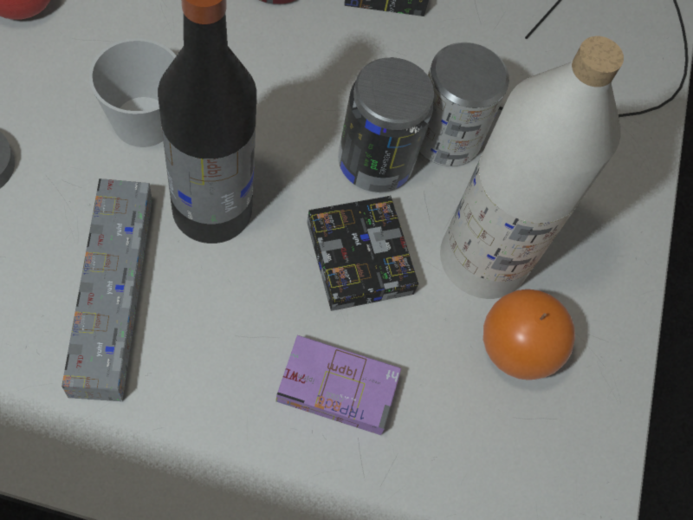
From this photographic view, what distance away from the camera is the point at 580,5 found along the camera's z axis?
40.74 inches

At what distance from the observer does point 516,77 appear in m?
0.980

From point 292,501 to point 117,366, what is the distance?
184 millimetres

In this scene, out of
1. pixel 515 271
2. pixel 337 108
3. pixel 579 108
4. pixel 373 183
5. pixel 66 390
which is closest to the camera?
pixel 579 108

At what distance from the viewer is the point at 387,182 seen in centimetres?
87.7

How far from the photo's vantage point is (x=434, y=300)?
85.6 cm

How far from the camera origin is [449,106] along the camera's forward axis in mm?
833

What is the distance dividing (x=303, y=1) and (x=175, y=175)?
1.066ft

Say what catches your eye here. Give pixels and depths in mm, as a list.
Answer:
- bottle (534,171): 664 mm
- box (361,252): 838 mm
- can (463,101): 824 mm
- cup (132,87): 897 mm

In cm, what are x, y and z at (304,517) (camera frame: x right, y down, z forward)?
(-3.5, 21.4, 75.7)

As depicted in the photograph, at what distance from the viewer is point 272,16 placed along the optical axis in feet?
3.210

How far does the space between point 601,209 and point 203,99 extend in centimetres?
44.7

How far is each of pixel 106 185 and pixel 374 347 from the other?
11.26 inches

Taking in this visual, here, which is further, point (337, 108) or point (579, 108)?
point (337, 108)

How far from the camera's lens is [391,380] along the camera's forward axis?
0.793 meters

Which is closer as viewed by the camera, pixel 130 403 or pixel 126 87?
pixel 130 403

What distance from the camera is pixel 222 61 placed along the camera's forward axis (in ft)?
2.145

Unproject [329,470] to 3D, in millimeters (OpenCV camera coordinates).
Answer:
(-14, 179, 776)
